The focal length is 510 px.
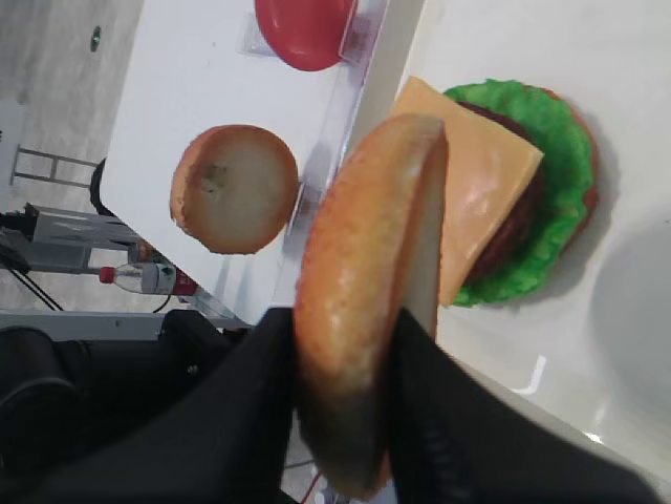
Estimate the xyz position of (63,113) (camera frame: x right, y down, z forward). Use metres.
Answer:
(-2.007, -0.889, 3.766)

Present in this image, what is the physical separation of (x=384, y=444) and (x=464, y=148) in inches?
6.56

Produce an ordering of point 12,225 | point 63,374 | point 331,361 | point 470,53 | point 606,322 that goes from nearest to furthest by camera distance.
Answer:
1. point 331,361
2. point 606,322
3. point 470,53
4. point 63,374
5. point 12,225

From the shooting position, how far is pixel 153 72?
0.620 metres

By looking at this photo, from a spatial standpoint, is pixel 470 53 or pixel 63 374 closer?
pixel 470 53

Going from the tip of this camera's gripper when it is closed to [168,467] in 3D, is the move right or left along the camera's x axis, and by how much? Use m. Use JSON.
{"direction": "left", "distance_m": 0.019}

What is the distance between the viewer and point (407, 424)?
8.9 centimetres

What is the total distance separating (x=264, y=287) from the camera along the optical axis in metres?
0.422

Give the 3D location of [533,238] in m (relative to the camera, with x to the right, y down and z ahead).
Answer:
(0.090, 0.001, 0.238)

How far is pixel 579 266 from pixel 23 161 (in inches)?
139.95

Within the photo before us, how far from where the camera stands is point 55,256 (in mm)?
1355

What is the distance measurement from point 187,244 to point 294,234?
0.565 ft

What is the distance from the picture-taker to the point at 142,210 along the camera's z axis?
0.602 metres

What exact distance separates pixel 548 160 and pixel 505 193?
37 mm

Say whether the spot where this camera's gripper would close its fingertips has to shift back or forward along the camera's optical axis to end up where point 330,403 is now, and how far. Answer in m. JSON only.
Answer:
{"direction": "back", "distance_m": 0.027}

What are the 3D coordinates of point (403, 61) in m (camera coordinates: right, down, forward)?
(0.043, -0.116, 0.343)

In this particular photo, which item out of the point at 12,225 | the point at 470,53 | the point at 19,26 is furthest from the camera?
the point at 19,26

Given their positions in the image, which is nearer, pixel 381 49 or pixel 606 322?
pixel 606 322

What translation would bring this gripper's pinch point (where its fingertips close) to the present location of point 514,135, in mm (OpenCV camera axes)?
(77, -68, 100)

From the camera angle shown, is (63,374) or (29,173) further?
(29,173)

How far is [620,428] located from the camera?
22.9 cm

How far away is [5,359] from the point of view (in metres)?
0.382

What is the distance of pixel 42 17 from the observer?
439.5 cm

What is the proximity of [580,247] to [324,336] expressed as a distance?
19.8 cm

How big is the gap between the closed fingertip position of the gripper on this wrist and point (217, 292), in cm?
36.7

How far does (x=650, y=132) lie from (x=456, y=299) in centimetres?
11.7

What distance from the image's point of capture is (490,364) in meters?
0.275
